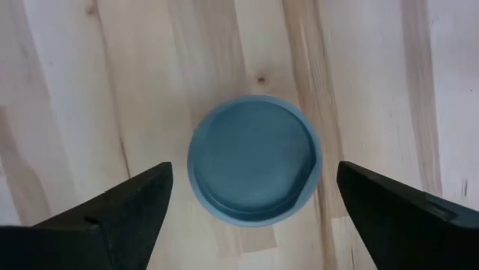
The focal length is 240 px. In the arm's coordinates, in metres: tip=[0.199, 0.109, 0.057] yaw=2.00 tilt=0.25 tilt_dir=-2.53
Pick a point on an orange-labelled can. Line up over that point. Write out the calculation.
Orange-labelled can: at (254, 159)
Spot straight below the gripper: (260, 172)
Gap right in the picture ≈ -0.003 m
Gap up in the picture ≈ 0.006 m
Picture right, in the arm's axes = (cos(yaw), sin(yaw)) = (cos(2.00), sin(2.00)) = (-0.416, 0.909)
Picture up, in the arm's axes = (-sin(yaw), cos(yaw)) = (-0.909, -0.416)
Move = gap right × picture right + gap up × picture up = -0.003 × (-0.416, 0.909) + 0.006 × (-0.909, -0.416) = (-0.004, -0.005) m
Goal = tip + move = (0.199, 0.109) + (-0.004, -0.005) = (0.195, 0.104) m
Distance to move = √((-0.004)² + (-0.005)²) = 0.006 m
Lined up before moving (within 0.02 m)? 0.006 < 0.02, so yes
